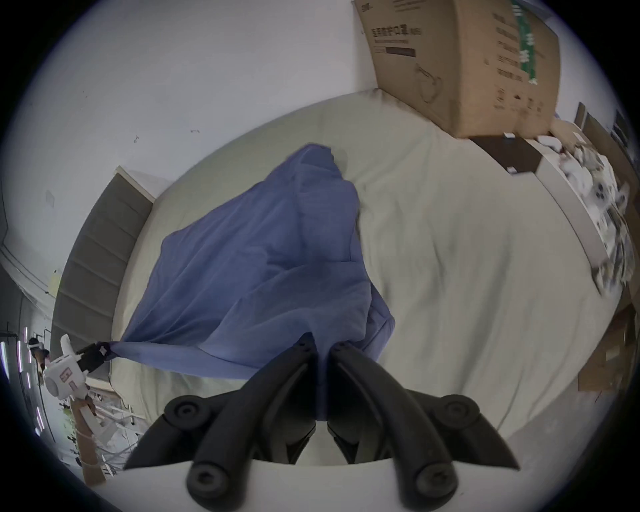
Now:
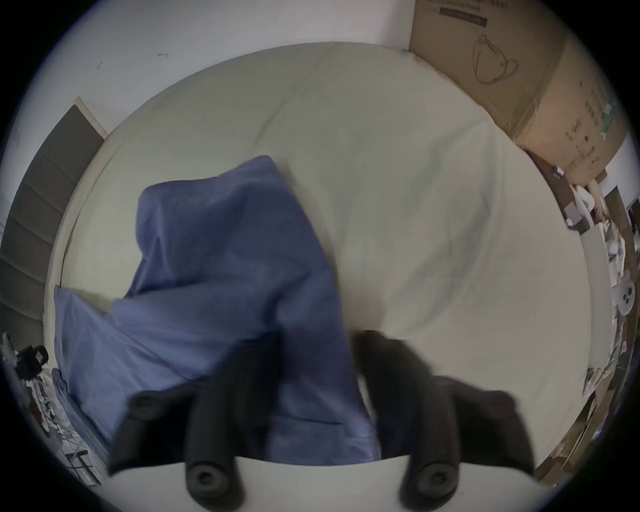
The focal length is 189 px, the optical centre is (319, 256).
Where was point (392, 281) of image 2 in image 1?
[374, 225]
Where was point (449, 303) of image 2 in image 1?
[401, 228]
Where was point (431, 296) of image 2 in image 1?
[392, 227]
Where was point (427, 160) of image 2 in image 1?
[385, 177]
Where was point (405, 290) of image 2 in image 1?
[380, 227]
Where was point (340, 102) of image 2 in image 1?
[340, 159]
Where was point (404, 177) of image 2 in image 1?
[374, 188]
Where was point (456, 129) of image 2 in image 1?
[404, 151]
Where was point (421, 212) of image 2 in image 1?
[383, 200]
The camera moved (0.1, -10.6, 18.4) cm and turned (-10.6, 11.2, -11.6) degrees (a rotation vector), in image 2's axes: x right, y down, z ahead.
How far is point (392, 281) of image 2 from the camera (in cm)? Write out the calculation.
In image 1: (374, 225)
Lens distortion: small
With the camera's turn undone = (374, 225) rotated by (10.6, -11.2, 11.6) degrees = (346, 198)
Parallax in y = 198 - 281 = -83 px
Pixels from centre = 198 - 256 = -58 px
Depth = (focal length × move down - pixels from centre × move ahead) / parallax = (189 × (-10.6) - (-58) × 18.4) / (-83) = (-2003.4 - (-1067.2)) / (-83) = -936.2 / (-83) = 11.3 cm
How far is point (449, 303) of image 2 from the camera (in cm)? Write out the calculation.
In image 1: (401, 228)
Lens distortion: too large to triangulate
Estimated depth ≈ 10.3 cm
